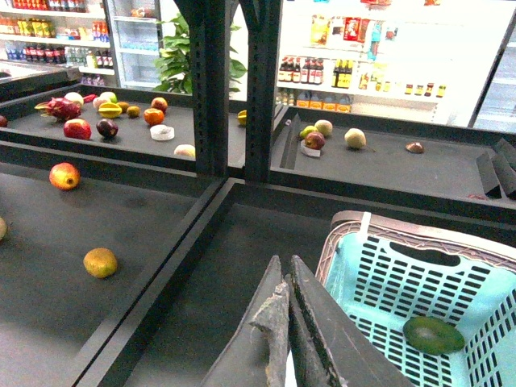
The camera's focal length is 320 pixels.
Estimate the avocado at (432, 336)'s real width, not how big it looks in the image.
Something like 6.0cm.

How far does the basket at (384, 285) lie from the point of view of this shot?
Estimated at 57.1cm.

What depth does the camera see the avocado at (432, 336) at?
I'd say 52.7cm.

